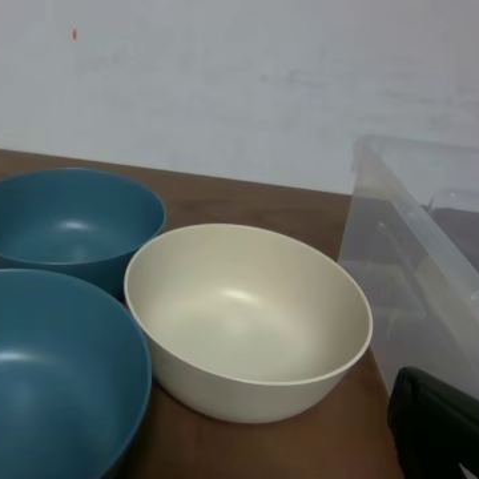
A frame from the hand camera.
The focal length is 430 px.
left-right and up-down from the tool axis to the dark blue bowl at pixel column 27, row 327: left: 10.1 centimetres, down: 11.1 centimetres
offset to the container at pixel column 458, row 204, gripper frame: right: 26.7 centimetres, down: 7.6 centimetres, forward: 30.9 centimetres
